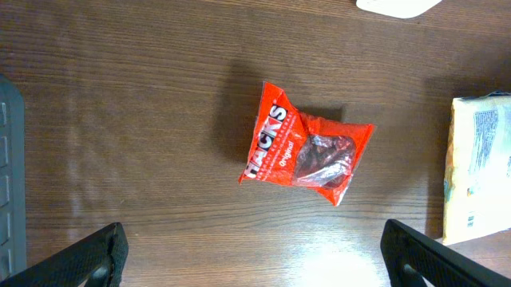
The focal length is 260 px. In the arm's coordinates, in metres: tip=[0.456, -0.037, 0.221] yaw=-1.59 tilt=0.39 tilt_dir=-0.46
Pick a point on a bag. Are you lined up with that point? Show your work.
Bag: pixel (307, 147)
Spot straight below the gripper: (223, 152)
Error right in the picture ≈ 0.097 m
Error up in the picture ≈ 0.008 m
Picture right, in the arm's axes = (cos(yaw), sin(yaw)) = (cos(-1.59), sin(-1.59)) = (-0.019, -1.000)
Picture up, in the arm's axes = (-sin(yaw), cos(yaw)) = (1.000, -0.019)
Move = error right × picture right + error up × picture up = 0.097 × (-0.019, -1.000) + 0.008 × (1.000, -0.019) = (0.006, -0.097) m
Target = tip + move = (0.456, -0.037) + (0.006, -0.097) = (0.462, -0.134) m
Distance to move = √(0.006² + (-0.097)²) = 0.097 m
Lined up (within 0.02 m)? 0.097 ≥ 0.02, so no
